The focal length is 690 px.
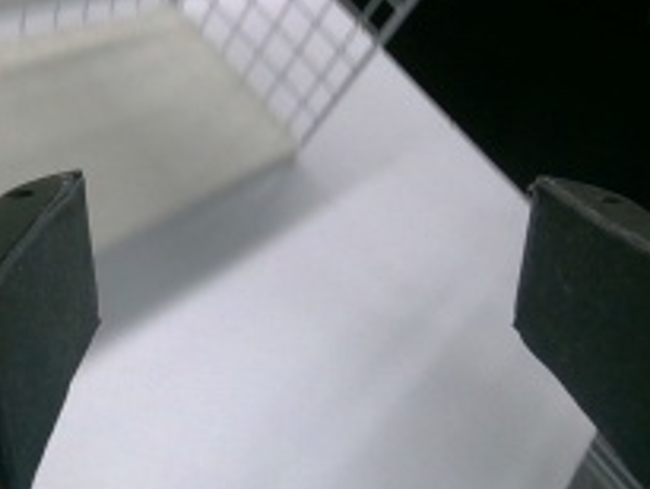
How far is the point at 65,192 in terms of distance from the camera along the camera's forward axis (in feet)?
0.310

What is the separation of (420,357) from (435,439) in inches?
2.26

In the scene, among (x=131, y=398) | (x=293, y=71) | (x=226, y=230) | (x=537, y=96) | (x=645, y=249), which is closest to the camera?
(x=645, y=249)

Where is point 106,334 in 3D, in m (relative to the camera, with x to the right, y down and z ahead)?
(-0.115, 0.048, 0.353)

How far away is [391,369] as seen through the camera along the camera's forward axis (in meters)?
0.450

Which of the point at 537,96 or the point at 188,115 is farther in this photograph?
the point at 537,96

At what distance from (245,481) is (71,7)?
0.330 metres

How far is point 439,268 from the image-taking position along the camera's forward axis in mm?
535

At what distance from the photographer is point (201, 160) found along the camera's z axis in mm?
443

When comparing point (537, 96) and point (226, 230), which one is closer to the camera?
point (226, 230)

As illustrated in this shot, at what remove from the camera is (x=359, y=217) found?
1.703 ft

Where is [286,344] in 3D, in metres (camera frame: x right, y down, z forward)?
(-0.024, 0.060, 0.416)

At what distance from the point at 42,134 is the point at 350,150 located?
25.4 cm

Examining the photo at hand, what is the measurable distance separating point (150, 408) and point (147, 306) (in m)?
0.060

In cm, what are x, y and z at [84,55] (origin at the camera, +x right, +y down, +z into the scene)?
(-15.8, -12.3, 43.7)

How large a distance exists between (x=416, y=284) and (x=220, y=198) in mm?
159

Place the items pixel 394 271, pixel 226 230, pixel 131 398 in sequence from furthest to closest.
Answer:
1. pixel 394 271
2. pixel 226 230
3. pixel 131 398

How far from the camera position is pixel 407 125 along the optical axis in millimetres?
628

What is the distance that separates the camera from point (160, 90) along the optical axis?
1.502 feet

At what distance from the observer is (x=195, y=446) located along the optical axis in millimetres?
347

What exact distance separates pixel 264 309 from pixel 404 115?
28.7 centimetres

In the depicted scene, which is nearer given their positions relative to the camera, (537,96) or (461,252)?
(461,252)

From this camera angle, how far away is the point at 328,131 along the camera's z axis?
22.03 inches
